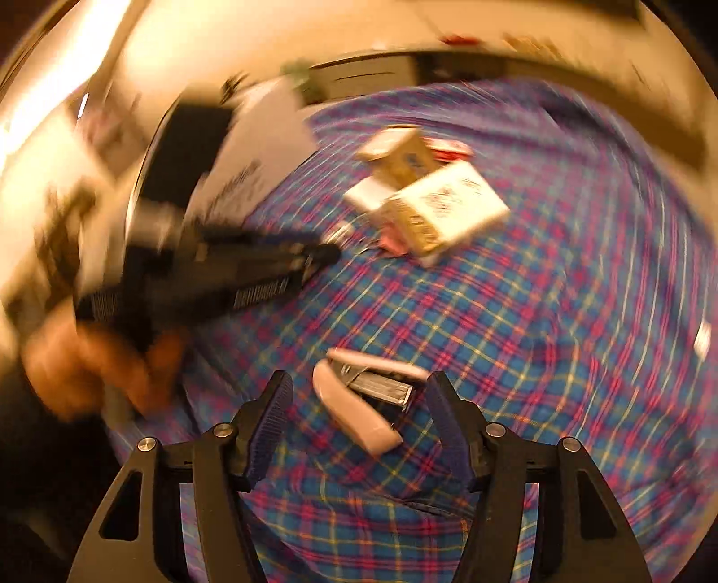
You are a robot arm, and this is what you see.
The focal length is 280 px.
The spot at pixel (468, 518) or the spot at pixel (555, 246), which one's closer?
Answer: The spot at pixel (468, 518)
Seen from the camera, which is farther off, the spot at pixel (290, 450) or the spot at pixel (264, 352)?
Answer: The spot at pixel (264, 352)
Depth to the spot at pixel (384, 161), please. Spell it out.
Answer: One hundred seventy-seven millimetres
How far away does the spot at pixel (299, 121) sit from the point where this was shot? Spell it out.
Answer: Three hundred millimetres
